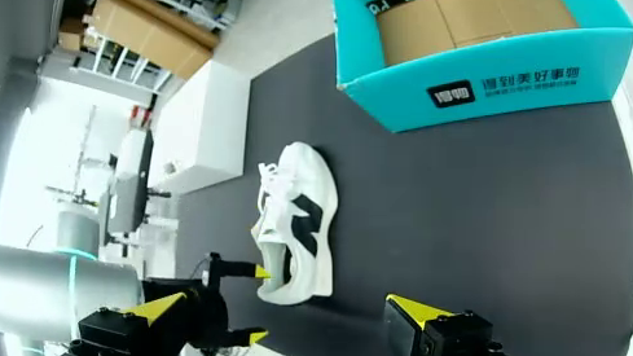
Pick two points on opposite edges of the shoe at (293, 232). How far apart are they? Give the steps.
True size ≈ 28.5 cm
Edge pixels: (289, 305), (299, 142)
Apparent size = √((299 − 289)² + (305 − 142)²) = 163 px
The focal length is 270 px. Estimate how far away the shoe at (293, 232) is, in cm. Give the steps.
Distance from the camera = focal length × true size / apparent size = 270 × 28.5 / 163 = 47.2 cm
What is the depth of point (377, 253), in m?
0.406
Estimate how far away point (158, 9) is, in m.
2.397
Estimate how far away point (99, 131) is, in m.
4.024
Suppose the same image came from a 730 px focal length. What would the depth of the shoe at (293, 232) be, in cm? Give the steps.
Distance from the camera = focal length × true size / apparent size = 730 × 28.5 / 163 = 127.6 cm
